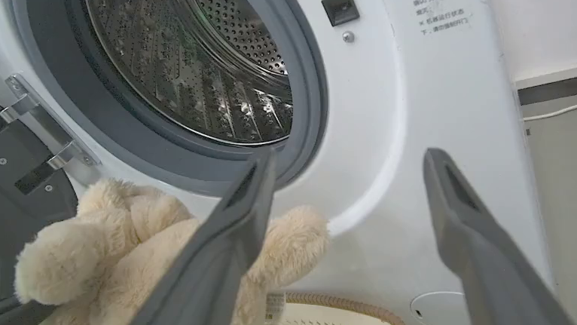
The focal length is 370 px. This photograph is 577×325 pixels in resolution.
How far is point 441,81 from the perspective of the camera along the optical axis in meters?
0.243

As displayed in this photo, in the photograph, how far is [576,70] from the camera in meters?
0.670

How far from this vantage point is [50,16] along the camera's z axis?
1.352 ft

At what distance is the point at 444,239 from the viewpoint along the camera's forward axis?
0.279 ft

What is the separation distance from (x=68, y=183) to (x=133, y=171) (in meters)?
0.080

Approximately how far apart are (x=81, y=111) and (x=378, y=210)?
1.187ft

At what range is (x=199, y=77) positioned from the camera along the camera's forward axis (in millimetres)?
479

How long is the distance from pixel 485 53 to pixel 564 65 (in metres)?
0.647

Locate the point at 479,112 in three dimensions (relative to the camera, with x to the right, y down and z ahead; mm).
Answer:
(136, -35, 247)

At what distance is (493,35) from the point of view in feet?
0.690

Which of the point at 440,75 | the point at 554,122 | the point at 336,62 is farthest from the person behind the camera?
the point at 554,122

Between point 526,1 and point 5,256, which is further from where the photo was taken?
point 526,1

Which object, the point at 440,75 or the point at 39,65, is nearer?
the point at 440,75

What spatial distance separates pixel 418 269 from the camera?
15.75 inches

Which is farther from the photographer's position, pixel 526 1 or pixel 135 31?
pixel 526 1

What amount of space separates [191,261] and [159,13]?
17.15 inches

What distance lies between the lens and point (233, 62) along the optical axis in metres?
0.442

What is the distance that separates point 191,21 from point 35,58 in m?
0.168

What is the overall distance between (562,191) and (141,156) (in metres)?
0.655

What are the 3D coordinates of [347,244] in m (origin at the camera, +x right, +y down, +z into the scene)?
(0.065, 0.091, 0.413)

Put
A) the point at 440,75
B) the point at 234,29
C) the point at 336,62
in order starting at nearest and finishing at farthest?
the point at 440,75 < the point at 336,62 < the point at 234,29

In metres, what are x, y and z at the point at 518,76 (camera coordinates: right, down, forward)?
(0.493, -0.184, 0.725)

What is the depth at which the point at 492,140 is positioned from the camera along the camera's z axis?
25.9 centimetres
